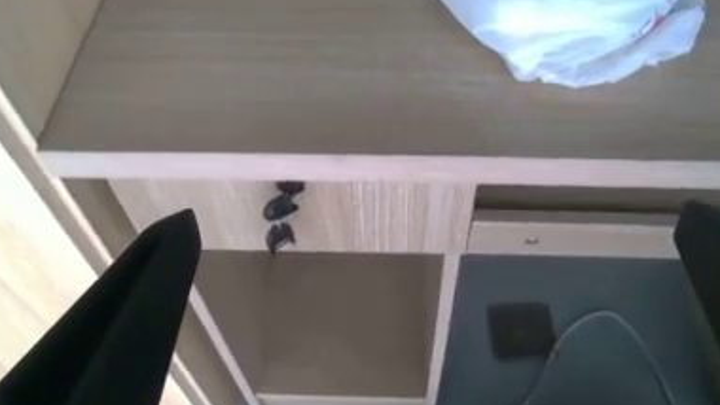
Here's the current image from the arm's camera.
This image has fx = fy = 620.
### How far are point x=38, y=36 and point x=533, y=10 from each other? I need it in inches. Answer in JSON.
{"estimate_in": 13.5}

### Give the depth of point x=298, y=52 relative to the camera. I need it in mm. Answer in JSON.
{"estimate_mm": 504}

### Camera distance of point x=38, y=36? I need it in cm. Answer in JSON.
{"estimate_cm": 45.4}

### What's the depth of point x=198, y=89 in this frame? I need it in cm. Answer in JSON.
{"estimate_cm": 47.9}

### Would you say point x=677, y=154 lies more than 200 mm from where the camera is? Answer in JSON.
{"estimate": true}

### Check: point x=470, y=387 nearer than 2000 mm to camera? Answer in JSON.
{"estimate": true}

